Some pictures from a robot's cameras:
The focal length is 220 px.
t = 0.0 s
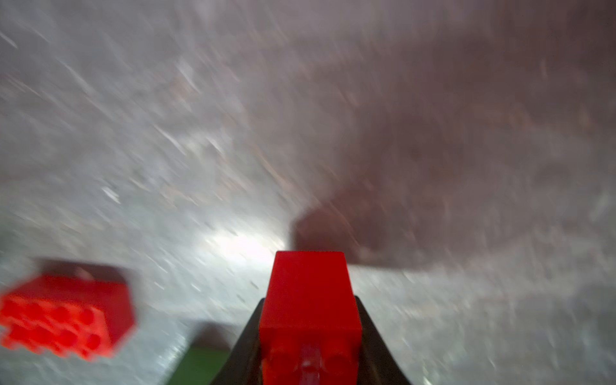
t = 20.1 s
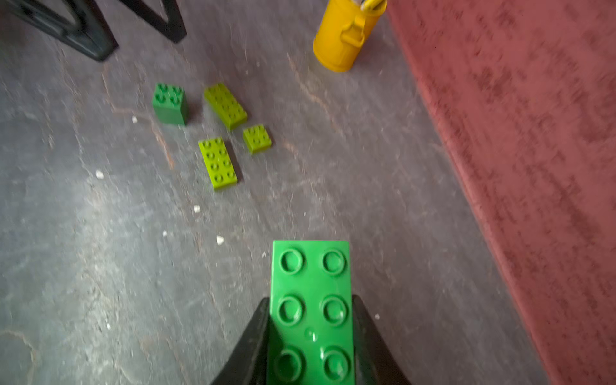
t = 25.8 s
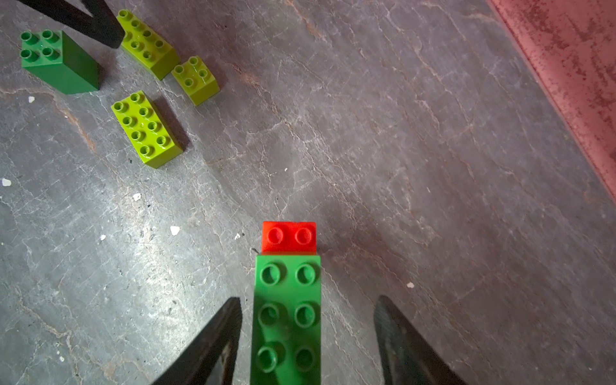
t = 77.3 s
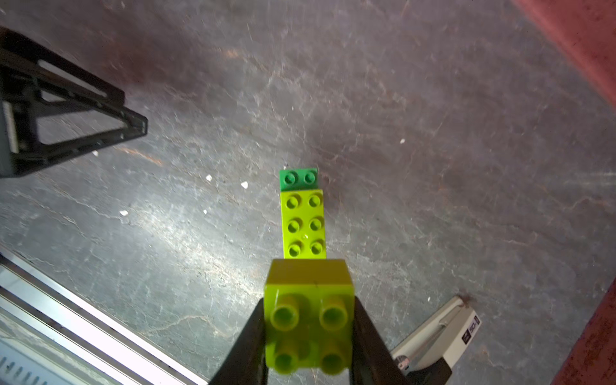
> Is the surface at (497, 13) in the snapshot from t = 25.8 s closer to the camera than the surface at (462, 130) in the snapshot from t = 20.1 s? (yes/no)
yes
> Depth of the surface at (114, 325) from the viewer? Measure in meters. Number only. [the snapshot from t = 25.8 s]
0.192
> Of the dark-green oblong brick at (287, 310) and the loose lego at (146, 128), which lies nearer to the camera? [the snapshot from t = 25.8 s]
dark-green oblong brick
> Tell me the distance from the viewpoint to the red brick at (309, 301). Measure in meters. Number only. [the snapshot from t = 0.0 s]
0.077
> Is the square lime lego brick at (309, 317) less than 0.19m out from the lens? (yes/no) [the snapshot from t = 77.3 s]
yes
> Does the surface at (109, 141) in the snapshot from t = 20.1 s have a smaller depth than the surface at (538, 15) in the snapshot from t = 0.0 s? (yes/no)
no
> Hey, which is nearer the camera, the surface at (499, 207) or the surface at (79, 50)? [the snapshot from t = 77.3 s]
surface at (79, 50)
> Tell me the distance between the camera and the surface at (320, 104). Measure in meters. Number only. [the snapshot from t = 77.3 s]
0.312
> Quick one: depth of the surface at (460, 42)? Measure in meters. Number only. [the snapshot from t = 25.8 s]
0.285
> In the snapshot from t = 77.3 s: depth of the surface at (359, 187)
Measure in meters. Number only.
0.325
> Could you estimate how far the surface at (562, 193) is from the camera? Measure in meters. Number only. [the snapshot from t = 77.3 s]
0.373
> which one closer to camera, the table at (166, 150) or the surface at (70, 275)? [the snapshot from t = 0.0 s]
table at (166, 150)
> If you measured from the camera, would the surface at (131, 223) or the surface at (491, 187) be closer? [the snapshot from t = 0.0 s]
surface at (491, 187)
